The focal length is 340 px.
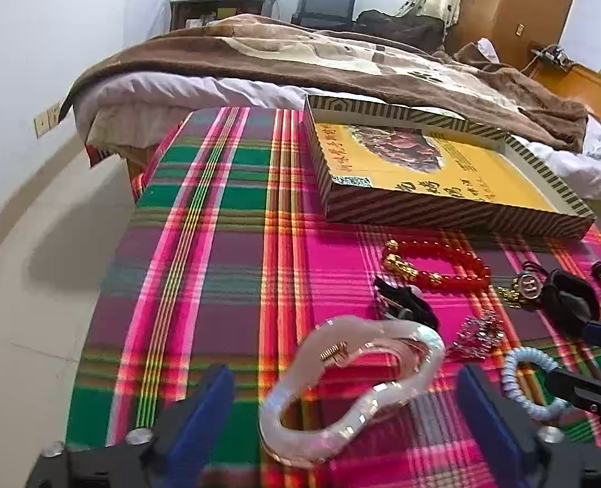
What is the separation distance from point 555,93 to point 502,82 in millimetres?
527

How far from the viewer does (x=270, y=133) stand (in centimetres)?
37.8

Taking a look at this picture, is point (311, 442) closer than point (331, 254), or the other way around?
point (311, 442)

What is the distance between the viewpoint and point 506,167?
1.345 ft

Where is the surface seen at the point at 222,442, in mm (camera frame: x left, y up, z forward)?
(39, -88, 130)

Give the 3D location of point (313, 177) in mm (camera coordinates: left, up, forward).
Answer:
(-12, 63, 311)

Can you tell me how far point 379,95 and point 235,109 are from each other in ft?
1.453

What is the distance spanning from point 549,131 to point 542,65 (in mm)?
1257

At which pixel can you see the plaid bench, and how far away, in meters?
(220, 242), 0.231 meters

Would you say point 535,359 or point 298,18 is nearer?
point 535,359

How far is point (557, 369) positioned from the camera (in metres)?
0.140

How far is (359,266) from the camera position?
227mm

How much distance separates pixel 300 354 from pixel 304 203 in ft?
0.545

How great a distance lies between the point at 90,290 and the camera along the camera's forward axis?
813mm

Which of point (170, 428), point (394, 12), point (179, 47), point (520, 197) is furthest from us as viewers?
point (394, 12)

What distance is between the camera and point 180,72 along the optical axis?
65.5 centimetres

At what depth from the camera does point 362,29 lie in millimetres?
2153

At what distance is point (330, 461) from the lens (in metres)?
0.128
